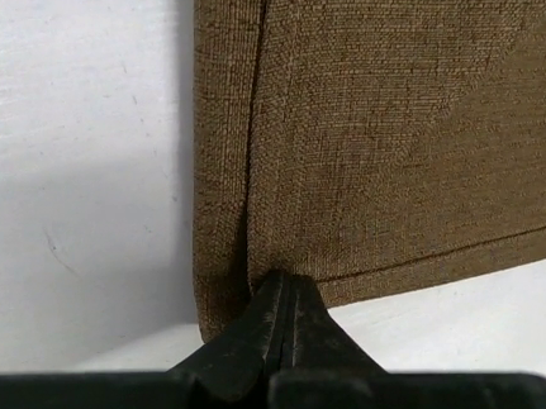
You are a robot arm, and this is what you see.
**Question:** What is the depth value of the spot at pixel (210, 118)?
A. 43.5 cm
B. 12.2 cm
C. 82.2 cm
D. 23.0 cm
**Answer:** B. 12.2 cm

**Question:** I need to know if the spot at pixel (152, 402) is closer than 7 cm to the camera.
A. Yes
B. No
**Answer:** A. Yes

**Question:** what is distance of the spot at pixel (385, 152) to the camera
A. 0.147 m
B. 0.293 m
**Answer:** A. 0.147 m

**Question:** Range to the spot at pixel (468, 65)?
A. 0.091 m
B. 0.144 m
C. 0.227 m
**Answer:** B. 0.144 m

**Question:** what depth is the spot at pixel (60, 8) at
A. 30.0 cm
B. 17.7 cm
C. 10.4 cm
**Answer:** C. 10.4 cm

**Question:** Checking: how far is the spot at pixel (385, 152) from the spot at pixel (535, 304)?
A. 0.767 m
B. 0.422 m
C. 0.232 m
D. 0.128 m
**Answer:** D. 0.128 m

